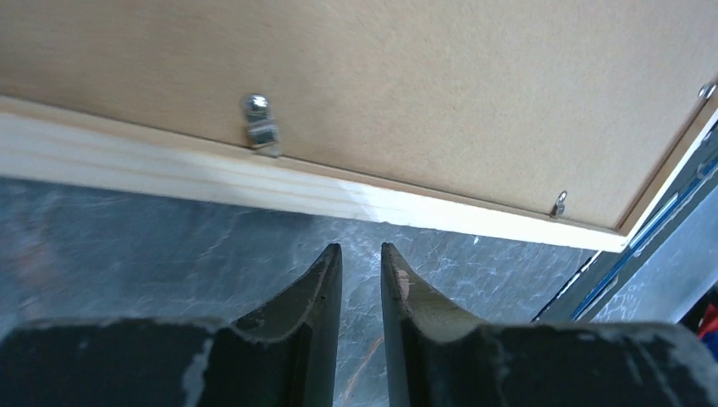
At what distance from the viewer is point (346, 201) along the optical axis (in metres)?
0.133

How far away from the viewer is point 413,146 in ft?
0.480

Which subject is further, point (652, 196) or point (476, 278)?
point (652, 196)

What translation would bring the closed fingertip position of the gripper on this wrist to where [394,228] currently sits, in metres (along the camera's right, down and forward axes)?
(0.017, -0.007, 0.030)

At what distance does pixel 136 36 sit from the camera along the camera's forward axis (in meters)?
0.086

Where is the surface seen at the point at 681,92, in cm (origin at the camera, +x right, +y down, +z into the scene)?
(20.9, -7.4, 23.9)

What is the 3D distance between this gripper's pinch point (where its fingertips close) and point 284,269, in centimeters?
3.5

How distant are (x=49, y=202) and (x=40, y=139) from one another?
0.106ft

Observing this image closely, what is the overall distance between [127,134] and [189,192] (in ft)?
0.068

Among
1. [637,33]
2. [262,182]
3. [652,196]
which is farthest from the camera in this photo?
[652,196]

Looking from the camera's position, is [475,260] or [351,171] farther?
[475,260]

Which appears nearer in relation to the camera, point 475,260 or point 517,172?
point 517,172

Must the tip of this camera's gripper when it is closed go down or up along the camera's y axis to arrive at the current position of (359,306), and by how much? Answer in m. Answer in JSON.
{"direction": "down", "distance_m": 0.036}

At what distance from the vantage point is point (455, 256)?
217 mm

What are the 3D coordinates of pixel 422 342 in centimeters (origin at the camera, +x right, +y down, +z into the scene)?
(0.8, 2.0, 5.3)

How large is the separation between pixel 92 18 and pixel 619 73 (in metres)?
0.227

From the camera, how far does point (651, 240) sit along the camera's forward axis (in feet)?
1.226

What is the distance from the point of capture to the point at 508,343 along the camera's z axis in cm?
3.2

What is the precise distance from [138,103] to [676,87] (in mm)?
298

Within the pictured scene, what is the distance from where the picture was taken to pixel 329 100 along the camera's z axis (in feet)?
0.390

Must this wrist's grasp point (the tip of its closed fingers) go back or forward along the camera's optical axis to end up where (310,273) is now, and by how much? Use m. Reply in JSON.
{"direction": "back", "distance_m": 0.042}

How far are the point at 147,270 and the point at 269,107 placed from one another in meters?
0.072

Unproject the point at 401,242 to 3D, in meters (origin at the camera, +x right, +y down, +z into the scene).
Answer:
(0.019, 0.019, 0.187)

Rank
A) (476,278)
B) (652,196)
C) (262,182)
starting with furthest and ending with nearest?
(652,196)
(476,278)
(262,182)

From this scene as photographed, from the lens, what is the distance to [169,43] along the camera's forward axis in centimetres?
9.0

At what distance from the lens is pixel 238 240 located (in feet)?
0.455

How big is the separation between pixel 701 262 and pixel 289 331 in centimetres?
72.0
